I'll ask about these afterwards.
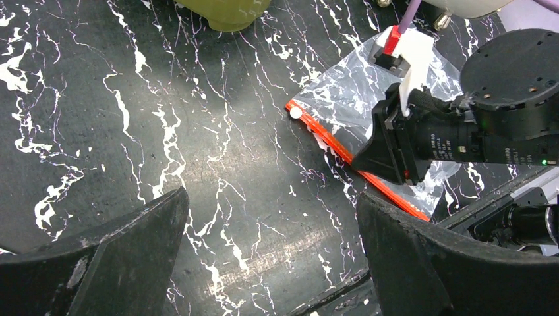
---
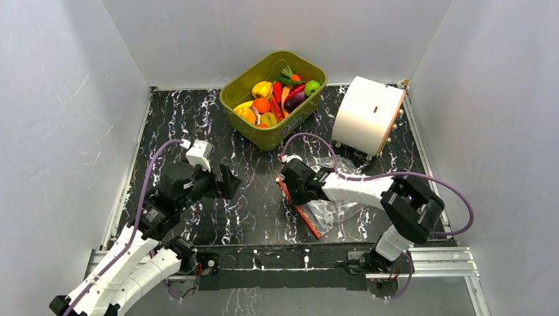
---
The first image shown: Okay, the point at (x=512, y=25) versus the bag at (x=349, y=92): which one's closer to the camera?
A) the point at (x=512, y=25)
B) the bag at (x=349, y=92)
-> B
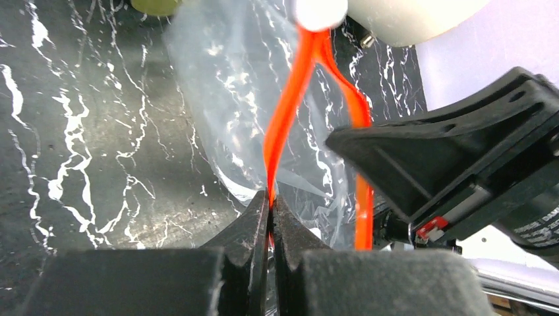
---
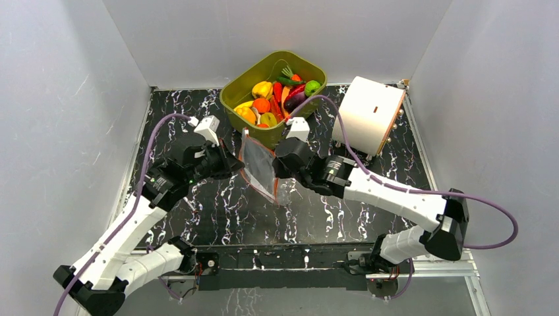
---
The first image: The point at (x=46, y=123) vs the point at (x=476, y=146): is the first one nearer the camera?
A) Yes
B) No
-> B
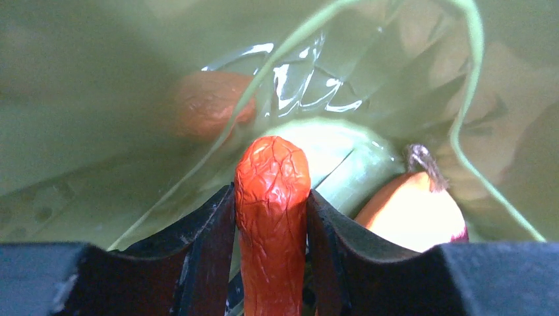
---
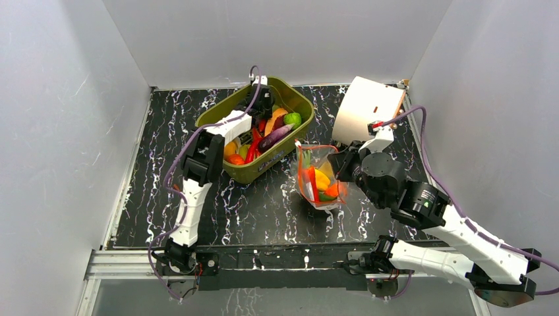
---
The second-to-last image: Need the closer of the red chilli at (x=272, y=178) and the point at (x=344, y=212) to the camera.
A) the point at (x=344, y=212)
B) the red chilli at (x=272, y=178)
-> B
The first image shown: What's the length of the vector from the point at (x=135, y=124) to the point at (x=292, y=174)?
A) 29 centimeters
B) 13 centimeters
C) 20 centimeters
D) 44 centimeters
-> C
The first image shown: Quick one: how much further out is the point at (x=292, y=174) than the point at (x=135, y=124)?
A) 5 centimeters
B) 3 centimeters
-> A
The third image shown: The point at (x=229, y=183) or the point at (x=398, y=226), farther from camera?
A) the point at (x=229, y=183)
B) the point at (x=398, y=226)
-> B
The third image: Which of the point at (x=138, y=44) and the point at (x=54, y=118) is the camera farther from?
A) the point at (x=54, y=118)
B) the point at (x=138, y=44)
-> B
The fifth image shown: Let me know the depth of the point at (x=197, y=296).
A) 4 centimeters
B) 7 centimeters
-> B
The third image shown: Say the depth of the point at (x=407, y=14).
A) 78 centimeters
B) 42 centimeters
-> B
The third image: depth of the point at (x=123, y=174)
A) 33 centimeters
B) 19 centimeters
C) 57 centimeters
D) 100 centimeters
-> A
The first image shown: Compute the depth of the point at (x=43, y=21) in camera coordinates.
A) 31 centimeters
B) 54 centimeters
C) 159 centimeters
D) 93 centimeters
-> A
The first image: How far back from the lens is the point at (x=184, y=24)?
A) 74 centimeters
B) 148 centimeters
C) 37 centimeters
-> C
